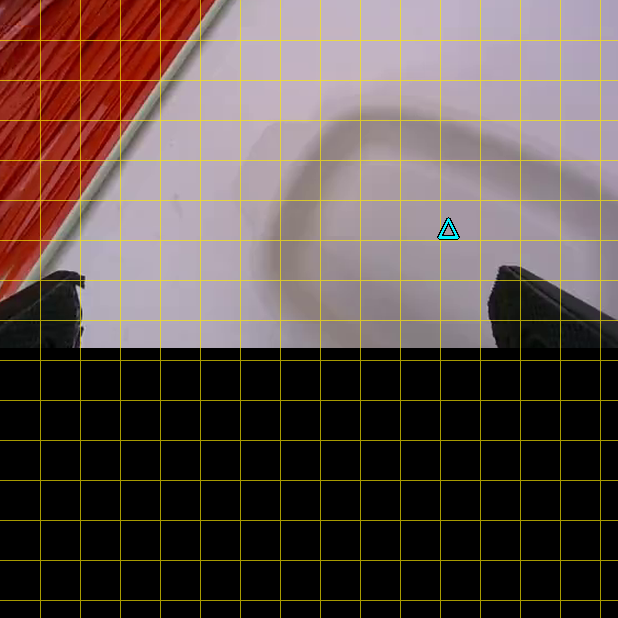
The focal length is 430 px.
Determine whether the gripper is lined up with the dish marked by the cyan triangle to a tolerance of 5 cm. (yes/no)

no

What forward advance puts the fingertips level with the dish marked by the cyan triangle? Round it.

~13 cm

